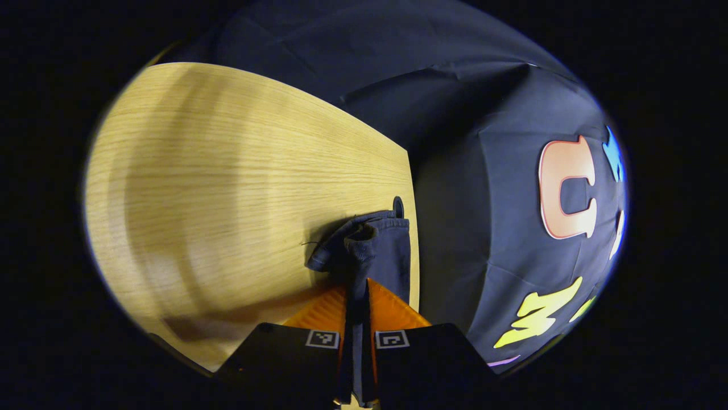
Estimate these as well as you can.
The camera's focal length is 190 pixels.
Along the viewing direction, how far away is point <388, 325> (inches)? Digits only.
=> 3.0
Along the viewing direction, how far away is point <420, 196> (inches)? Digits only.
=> 18.0
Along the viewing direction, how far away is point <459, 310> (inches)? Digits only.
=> 15.8
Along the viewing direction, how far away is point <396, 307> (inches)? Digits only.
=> 3.8
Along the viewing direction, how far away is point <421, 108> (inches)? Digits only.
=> 16.3
